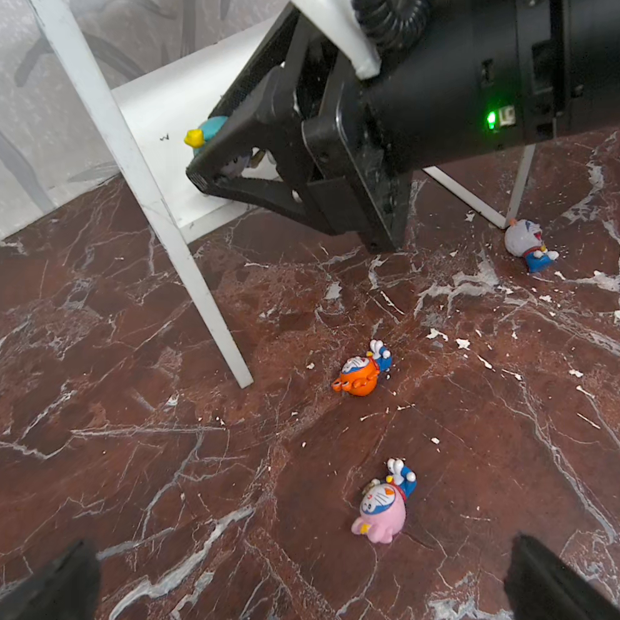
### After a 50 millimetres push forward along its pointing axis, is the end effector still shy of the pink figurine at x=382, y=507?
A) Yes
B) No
A

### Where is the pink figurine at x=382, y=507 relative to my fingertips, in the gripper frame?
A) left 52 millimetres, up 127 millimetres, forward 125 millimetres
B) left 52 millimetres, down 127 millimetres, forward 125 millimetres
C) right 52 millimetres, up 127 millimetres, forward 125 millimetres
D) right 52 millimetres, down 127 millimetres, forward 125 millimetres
D

